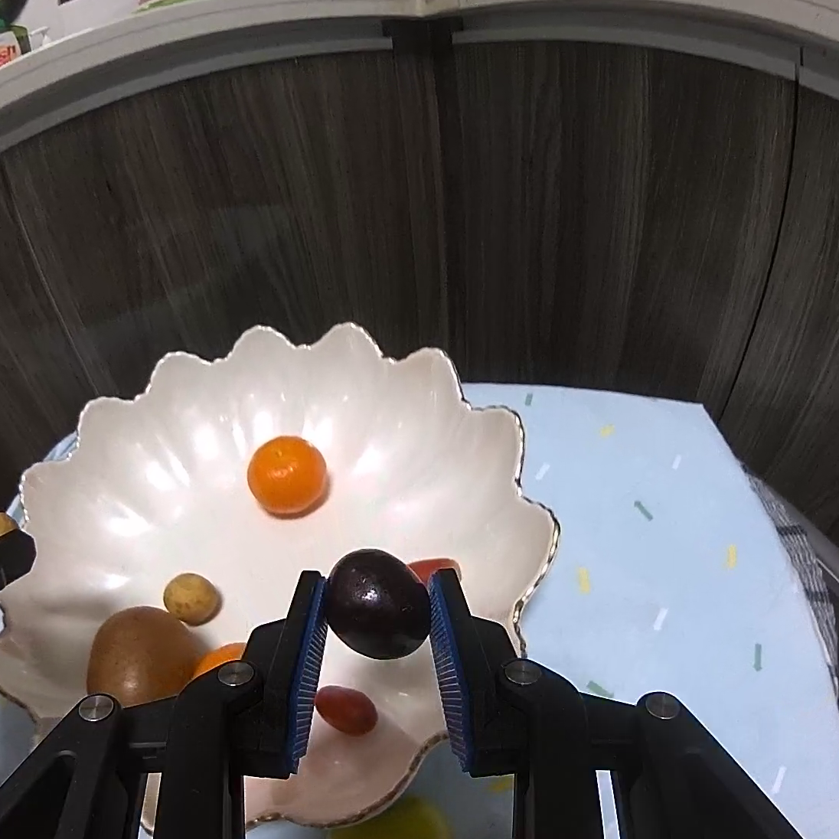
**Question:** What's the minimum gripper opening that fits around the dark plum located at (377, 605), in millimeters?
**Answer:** It measures about 29 millimeters.

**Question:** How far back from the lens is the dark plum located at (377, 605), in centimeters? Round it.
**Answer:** About 11 centimeters.

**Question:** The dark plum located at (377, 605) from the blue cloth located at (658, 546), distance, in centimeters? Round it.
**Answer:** 20 centimeters or so.

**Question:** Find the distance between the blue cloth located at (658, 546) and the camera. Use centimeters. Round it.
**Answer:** It's about 23 centimeters away.

